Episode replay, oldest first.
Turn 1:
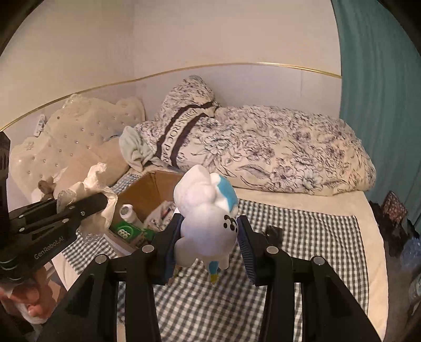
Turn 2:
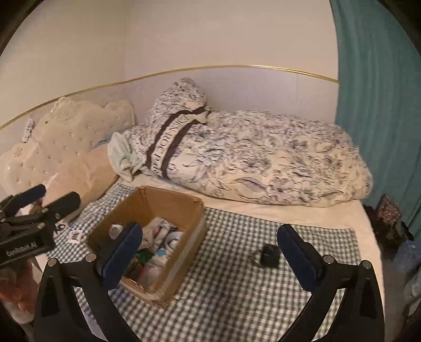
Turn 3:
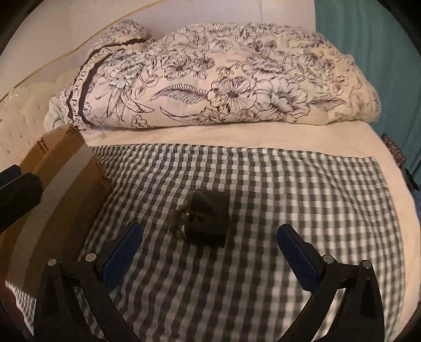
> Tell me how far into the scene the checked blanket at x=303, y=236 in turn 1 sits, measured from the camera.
41.1 centimetres
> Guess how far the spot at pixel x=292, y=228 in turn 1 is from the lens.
45.0 centimetres
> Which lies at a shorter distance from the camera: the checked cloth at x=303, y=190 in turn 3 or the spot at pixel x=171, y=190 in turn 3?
the checked cloth at x=303, y=190 in turn 3
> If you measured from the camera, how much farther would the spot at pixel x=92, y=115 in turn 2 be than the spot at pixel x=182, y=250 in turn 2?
81.2 centimetres
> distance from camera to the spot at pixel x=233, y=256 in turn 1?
39.7 centimetres
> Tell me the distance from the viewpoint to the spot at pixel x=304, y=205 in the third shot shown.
19.7 centimetres
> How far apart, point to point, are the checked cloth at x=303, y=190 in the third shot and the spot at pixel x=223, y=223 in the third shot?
13.0 centimetres
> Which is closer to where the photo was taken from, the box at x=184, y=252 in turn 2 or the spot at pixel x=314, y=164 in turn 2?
the box at x=184, y=252 in turn 2
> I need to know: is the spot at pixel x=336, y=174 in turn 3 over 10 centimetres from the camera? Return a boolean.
true
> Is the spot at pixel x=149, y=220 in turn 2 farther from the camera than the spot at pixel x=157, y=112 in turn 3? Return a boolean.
true
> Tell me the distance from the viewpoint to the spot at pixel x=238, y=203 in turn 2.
62.1 centimetres
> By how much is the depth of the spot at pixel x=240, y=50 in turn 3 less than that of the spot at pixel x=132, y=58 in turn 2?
92.2 centimetres
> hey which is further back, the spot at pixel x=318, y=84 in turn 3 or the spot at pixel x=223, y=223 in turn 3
the spot at pixel x=318, y=84 in turn 3
